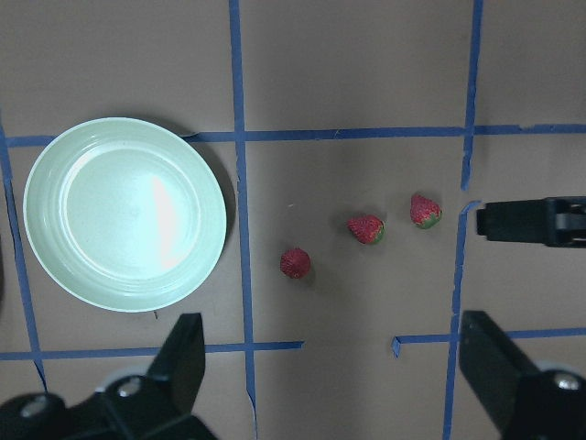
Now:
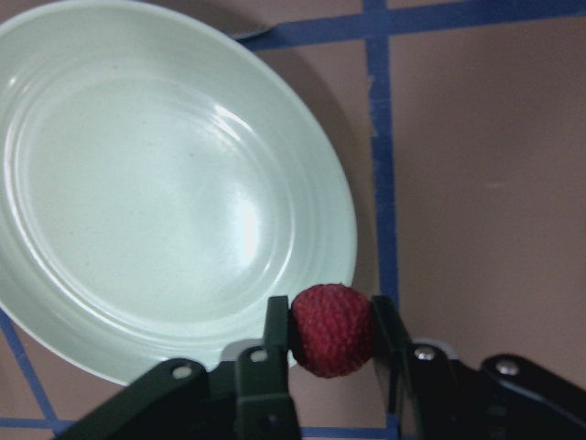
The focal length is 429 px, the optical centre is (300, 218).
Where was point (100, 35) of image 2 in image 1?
[122, 129]
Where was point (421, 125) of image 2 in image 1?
[259, 178]
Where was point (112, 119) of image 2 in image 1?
[118, 165]
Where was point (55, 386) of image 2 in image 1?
[46, 323]
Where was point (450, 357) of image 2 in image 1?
on the gripper
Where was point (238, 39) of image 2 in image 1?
[181, 137]
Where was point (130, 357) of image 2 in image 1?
[105, 292]
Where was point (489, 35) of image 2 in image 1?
[284, 144]
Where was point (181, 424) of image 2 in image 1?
on the gripper
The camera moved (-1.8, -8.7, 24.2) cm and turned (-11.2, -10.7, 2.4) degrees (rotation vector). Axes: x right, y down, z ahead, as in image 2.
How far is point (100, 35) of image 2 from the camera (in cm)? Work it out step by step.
Same point in image 1: (122, 129)
Lens distortion: small
Without the rotation = (122, 129) rotated by (11.2, 10.7, -2.4) degrees = (198, 51)
Parallax in x = 198 − 100 = 98 px
Pixels from centre = 198 − 300 = -102 px
Depth = (focal length × move right − pixels from centre × move ahead) ÷ parallax = (429 × (-1.8) − (-102) × 24.2) ÷ 98 = (-772.2 − (-2468.4)) ÷ 98 = 1696.2 ÷ 98 = 17.3 cm
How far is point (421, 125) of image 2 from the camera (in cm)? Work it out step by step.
Same point in image 1: (259, 178)
Lens distortion: small
Without the rotation = (259, 178) rotated by (11.2, 10.7, -2.4) degrees = (336, 91)
Parallax in x = 336 − 421 = -85 px
Pixels from centre = 336 − 300 = 36 px
Depth = (focal length × move right − pixels from centre × move ahead) ÷ parallax = (429 × (-1.8) − 36 × 24.2) ÷ (-85) = (-772.2 − 871.2) ÷ (-85) = -1643.4 ÷ (-85) = 19.3 cm
